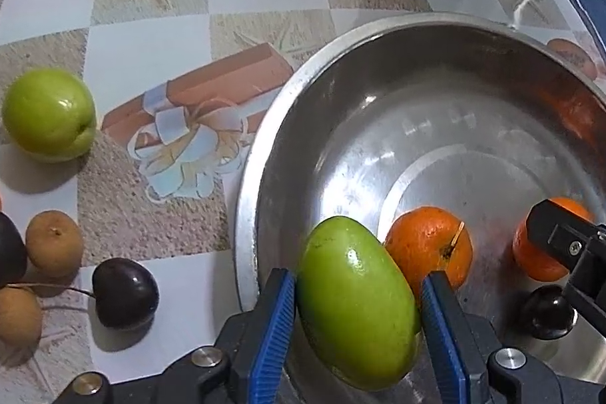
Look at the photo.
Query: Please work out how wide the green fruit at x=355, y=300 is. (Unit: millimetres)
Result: 35
